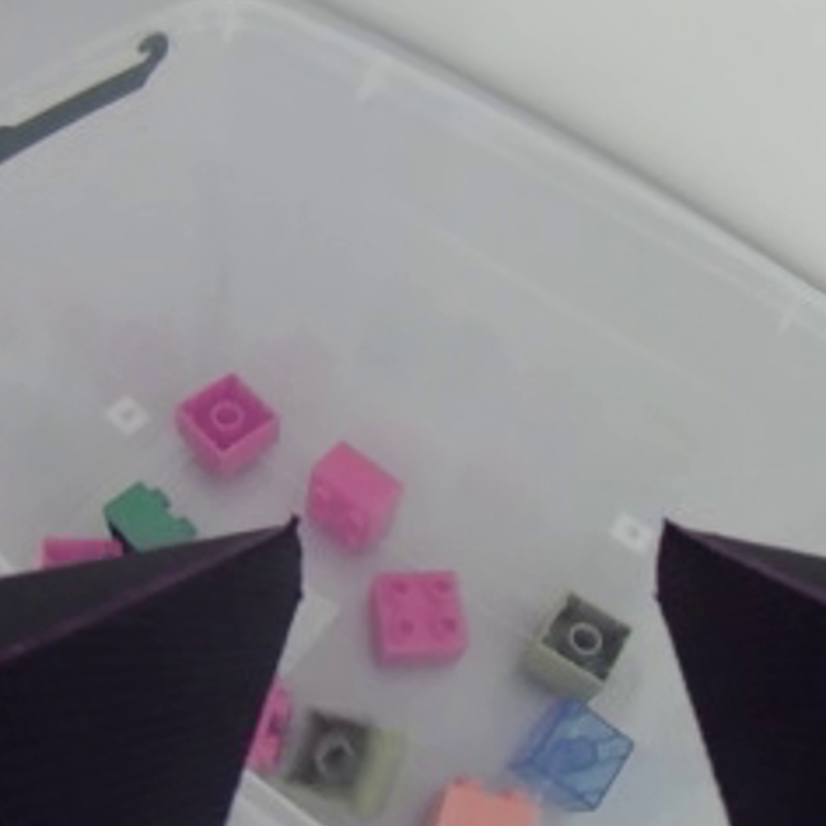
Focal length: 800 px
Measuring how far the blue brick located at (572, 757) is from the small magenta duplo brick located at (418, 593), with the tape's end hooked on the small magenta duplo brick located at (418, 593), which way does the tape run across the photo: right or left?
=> right
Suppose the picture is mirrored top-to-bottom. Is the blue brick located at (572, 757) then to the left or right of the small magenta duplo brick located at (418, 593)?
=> right
